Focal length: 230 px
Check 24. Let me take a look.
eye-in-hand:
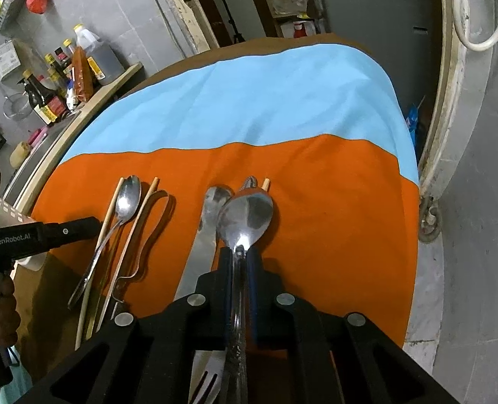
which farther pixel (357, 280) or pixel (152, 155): pixel (152, 155)
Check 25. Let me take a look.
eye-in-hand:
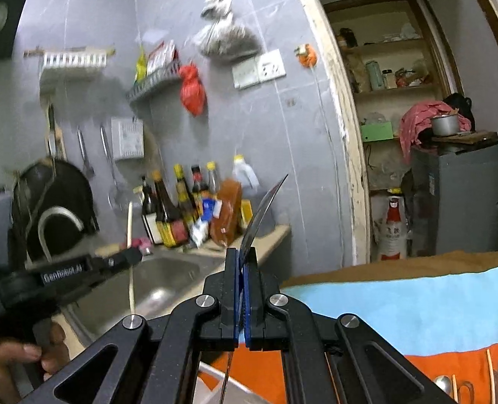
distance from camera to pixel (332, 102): 22.5 inches
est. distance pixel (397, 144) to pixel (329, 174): 53.6 inches
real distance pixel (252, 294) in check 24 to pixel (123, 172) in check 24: 8.4 inches
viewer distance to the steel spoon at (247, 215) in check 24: 5.0 inches
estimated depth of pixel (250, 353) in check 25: 10.9 inches
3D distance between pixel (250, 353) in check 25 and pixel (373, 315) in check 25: 7.3 inches
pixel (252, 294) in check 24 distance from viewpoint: 3.2 inches
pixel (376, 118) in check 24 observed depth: 6.6 inches
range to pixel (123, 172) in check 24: 9.0 inches
